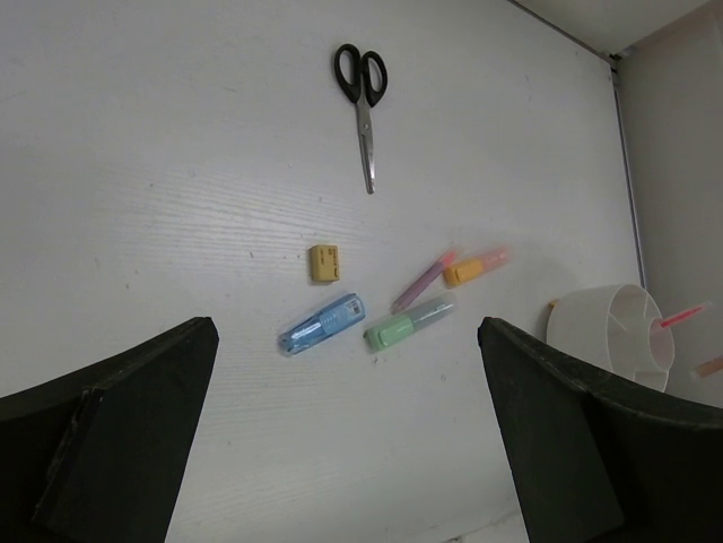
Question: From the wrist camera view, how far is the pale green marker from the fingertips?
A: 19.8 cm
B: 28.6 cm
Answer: B: 28.6 cm

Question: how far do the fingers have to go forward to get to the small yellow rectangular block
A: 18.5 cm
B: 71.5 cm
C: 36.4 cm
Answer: A: 18.5 cm

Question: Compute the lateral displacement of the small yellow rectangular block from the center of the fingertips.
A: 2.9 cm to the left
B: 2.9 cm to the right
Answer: A: 2.9 cm to the left

